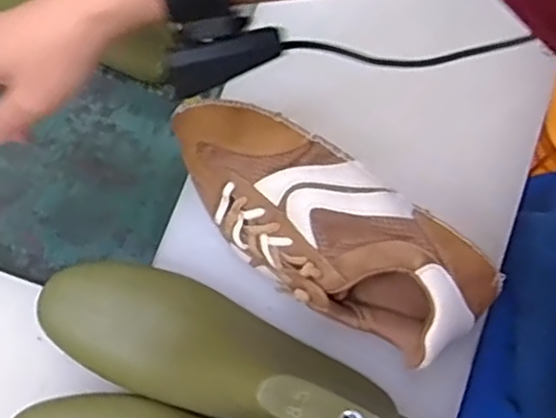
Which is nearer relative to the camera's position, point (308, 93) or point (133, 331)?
point (133, 331)

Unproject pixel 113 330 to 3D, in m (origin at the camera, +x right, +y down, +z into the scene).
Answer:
(-0.110, 0.081, 0.468)

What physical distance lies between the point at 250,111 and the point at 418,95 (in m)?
0.129

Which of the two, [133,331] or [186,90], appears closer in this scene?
[186,90]

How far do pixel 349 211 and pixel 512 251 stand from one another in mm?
174

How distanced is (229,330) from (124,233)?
0.157 metres

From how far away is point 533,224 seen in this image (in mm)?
555

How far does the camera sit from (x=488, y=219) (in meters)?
0.539

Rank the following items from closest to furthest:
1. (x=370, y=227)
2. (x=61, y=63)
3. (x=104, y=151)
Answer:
(x=61, y=63)
(x=370, y=227)
(x=104, y=151)

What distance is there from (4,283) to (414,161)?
323 mm

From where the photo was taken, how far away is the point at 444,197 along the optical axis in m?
0.542

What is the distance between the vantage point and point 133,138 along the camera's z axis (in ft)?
1.930

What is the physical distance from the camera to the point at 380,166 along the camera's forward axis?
54.4 cm

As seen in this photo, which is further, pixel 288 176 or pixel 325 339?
pixel 325 339

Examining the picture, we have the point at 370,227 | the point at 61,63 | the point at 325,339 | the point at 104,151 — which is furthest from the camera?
the point at 104,151

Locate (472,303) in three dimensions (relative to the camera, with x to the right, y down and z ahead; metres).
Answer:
(0.126, 0.061, 0.450)

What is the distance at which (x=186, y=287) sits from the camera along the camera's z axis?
0.486 metres

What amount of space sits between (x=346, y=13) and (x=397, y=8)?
0.034 meters

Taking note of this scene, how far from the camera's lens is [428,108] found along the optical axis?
1.689 feet

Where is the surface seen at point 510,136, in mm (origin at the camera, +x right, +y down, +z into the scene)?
(168, -52, 509)

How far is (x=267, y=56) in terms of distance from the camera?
40.5 centimetres

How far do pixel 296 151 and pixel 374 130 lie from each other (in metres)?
0.098

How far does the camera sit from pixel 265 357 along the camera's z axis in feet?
1.457
